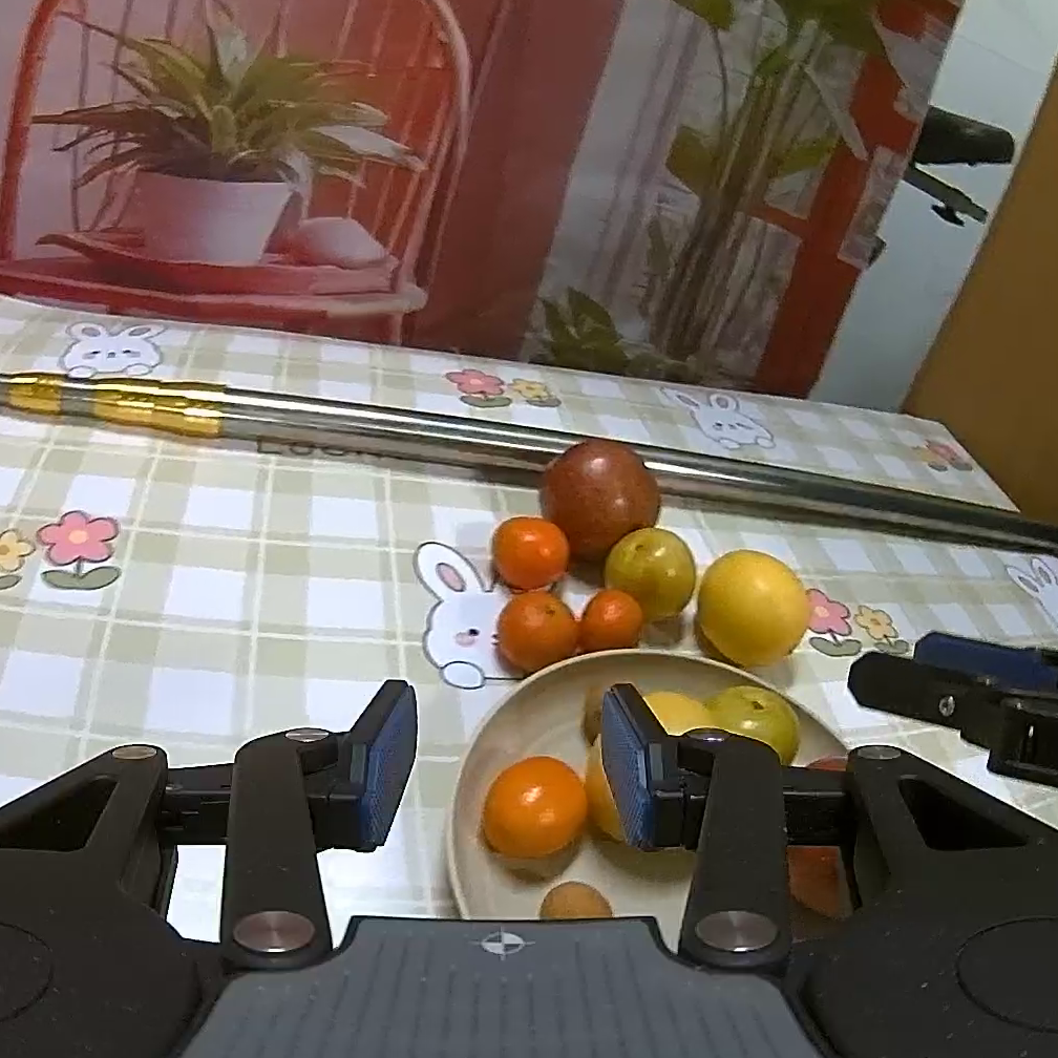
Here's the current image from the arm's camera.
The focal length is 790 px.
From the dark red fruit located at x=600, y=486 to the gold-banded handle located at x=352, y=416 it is 0.145m.
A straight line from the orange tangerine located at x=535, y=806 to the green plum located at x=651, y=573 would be 0.148m long.
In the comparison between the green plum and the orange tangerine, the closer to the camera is the orange tangerine.
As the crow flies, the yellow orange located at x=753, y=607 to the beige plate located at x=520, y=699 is 0.129m.
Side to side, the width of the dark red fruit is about 0.056m.
